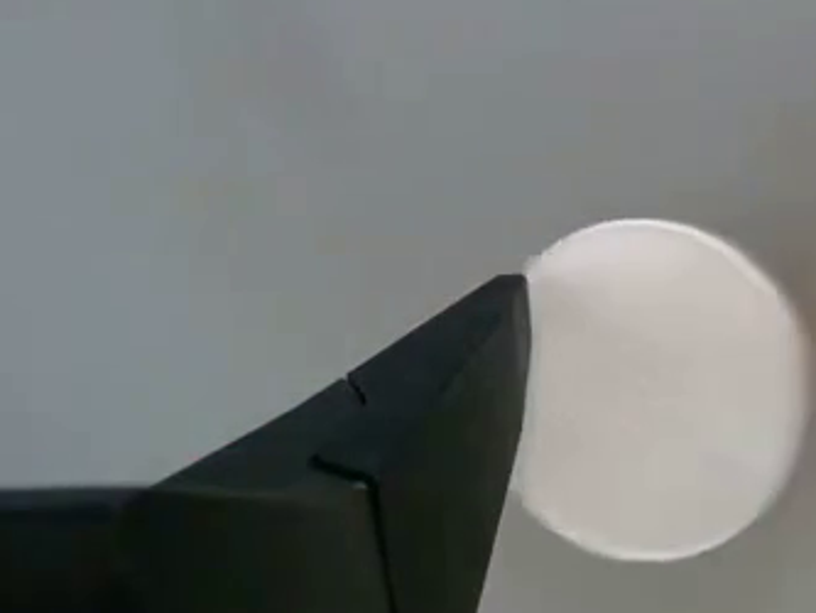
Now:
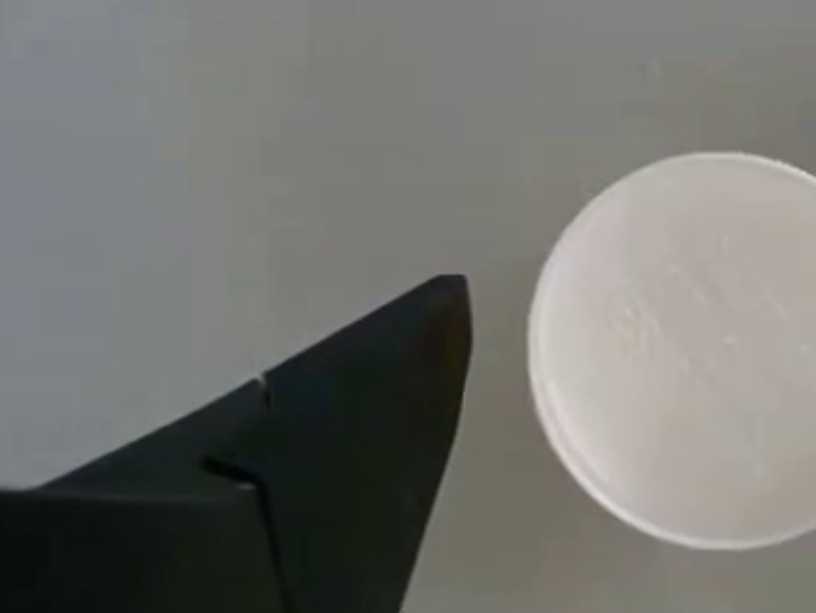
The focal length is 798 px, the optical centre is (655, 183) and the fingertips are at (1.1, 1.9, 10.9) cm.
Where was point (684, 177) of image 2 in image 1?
[582, 250]
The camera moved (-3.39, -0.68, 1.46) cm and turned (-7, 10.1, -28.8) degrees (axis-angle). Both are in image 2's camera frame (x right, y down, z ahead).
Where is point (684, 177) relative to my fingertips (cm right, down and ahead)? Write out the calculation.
Same point in image 1: (582, 250)
Lens distortion: small
Without the rotation = (582, 250) rotated by (7, -10.1, 28.8) degrees = (442, 76)
Shift in x = 442 - 684 = -242 px
Pixels from centre = 442 - 655 = -213 px
Depth = (focal length · move right - pixels from centre · move ahead) / shift = (798 · (-3.39) - (-213) · 1.46) / (-242) = (-2705.22 - (-310.98)) / (-242) = -2394.24 / (-242) = 9.9 cm
Right of the camera = (x - centre x) · depth / focal length = (684 - 655) · 9.9 / 798 = 0.4 cm
Down from the camera = (y - centre y) · depth / focal length = (177 - 183) · 9.9 / 798 = -0.1 cm
From the fingertips = (right, down, depth) - fingertips = (0.4, -0.1, 9.9) - (1.1, 1.9, 10.9) = (-0.7, -2.0, -1.0) cm
Would closing now pinch that exact spot? no
